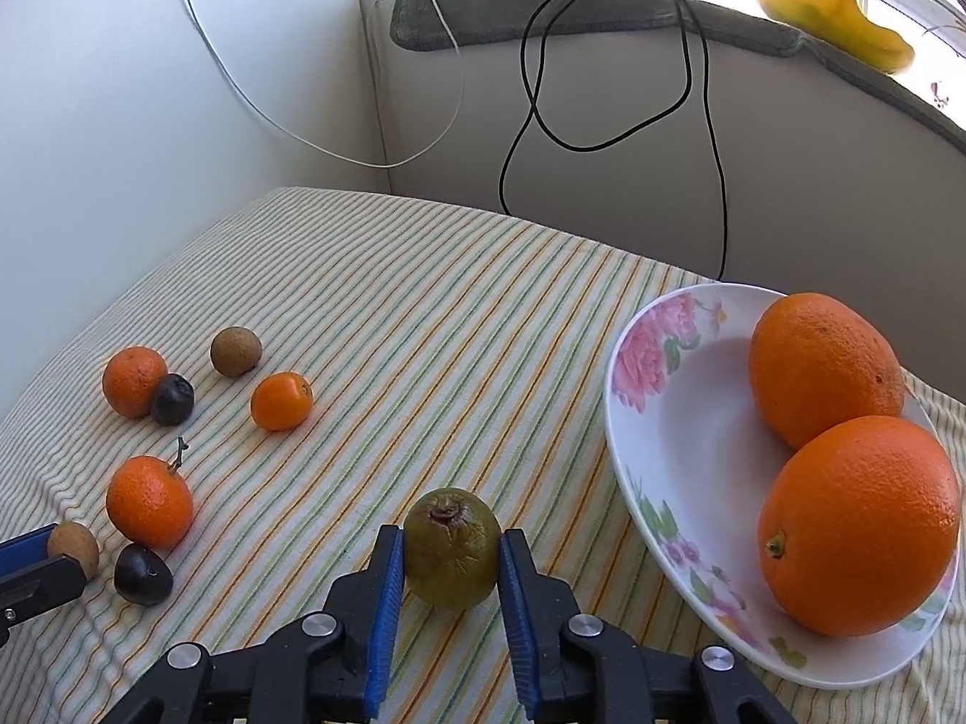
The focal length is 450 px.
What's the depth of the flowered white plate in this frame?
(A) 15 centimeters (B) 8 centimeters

(A)

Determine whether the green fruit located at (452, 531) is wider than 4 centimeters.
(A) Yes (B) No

(B)

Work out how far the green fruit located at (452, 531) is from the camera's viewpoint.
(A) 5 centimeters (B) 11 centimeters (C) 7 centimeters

(B)

